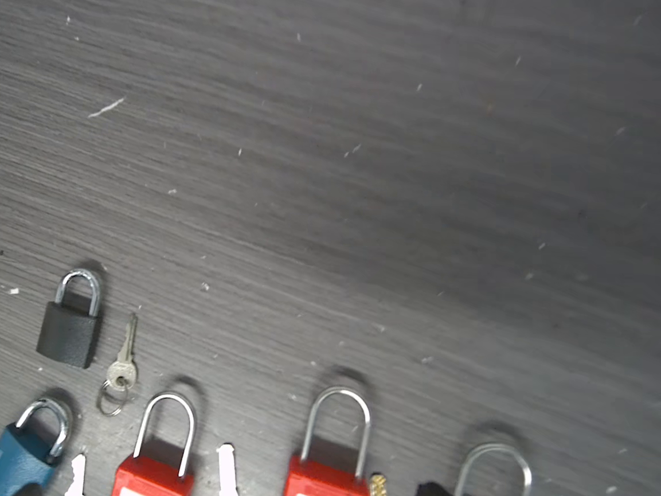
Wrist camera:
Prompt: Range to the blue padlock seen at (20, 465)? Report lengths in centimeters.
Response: 17.2 cm

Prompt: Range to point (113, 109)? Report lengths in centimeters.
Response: 20.6 cm

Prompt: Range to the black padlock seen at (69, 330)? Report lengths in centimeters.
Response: 18.3 cm

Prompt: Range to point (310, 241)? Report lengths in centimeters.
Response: 20.7 cm

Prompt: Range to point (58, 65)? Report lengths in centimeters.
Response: 20.6 cm

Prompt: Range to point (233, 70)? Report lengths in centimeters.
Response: 21.2 cm

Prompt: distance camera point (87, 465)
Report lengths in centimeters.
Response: 18.9 cm

